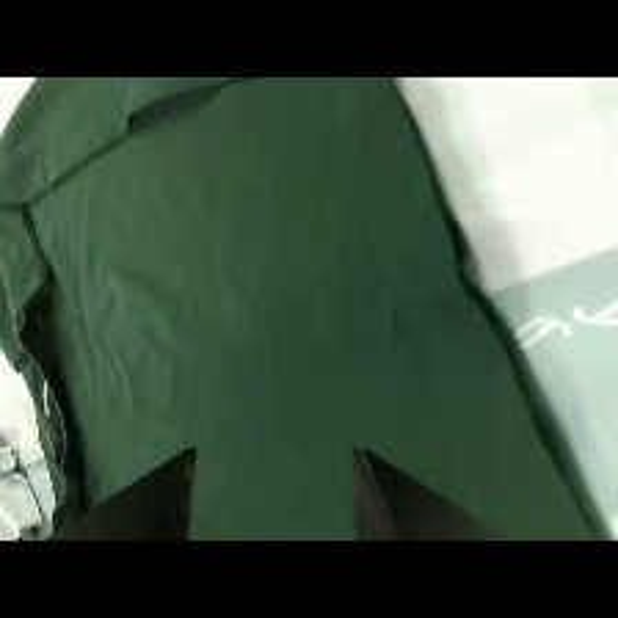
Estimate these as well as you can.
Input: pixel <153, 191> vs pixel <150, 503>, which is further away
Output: pixel <153, 191>
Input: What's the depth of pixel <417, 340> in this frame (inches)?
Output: 10.4
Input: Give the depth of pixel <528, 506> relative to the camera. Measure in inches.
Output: 9.6
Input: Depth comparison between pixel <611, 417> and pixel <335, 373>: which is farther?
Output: pixel <335, 373>
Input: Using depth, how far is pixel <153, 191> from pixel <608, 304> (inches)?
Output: 9.9
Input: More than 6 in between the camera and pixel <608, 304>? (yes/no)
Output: yes
